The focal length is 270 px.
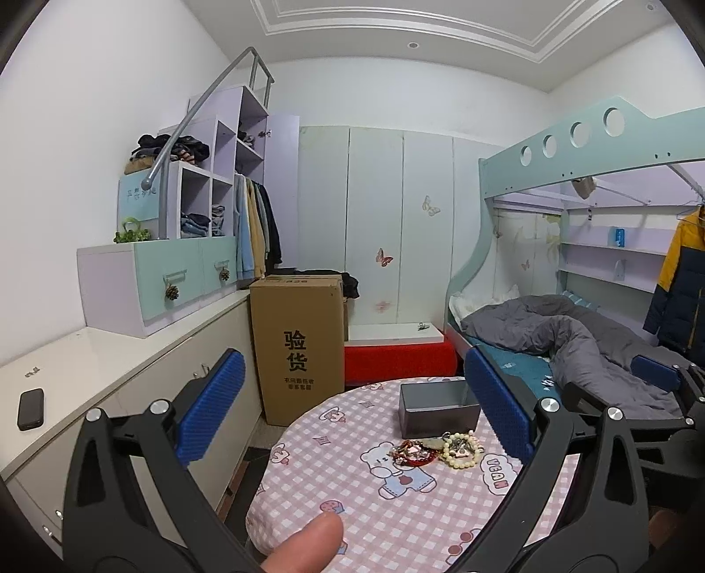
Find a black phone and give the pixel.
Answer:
(31, 407)

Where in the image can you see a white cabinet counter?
(110, 352)

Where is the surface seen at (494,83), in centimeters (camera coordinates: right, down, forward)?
(124.2, -168.7, 176.0)

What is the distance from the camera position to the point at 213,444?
0.764 metres

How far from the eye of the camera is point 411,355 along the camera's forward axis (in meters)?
1.660

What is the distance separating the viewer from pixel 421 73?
69.19 inches

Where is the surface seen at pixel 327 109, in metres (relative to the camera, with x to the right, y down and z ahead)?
(-0.211, -1.225, 1.791)

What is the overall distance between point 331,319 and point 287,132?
1.351 meters

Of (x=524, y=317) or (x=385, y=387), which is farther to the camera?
(x=524, y=317)

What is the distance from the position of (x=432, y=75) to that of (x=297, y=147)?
1.297 meters

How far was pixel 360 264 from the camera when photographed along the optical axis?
6.378 ft

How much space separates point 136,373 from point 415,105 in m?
2.278

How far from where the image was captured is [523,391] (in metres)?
0.072

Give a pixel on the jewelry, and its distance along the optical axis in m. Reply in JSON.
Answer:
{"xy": [434, 449], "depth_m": 0.372}

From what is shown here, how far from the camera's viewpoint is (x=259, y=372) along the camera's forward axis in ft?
4.230

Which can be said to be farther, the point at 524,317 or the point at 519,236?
the point at 519,236

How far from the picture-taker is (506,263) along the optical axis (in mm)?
1953

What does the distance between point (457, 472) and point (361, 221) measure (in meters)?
1.726

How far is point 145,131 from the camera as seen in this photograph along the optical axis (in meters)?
0.911

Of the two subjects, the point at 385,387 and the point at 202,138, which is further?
the point at 202,138
